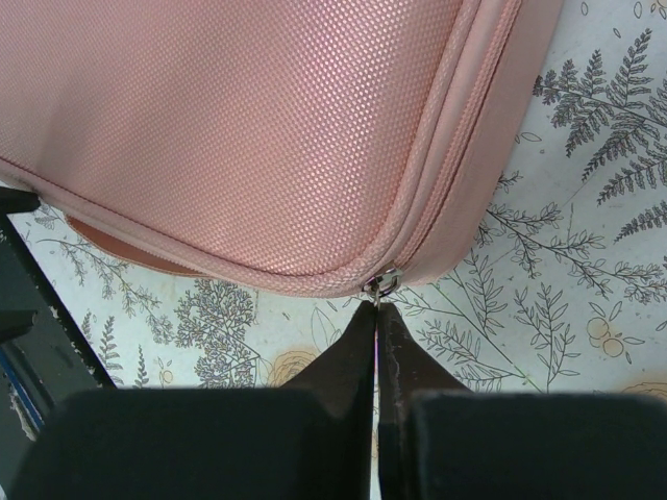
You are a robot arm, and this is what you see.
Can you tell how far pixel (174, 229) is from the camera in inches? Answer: Approximately 5.7 inches.
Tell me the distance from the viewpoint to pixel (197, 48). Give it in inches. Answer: Approximately 5.5 inches.
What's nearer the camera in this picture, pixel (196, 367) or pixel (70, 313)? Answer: Pixel (196, 367).
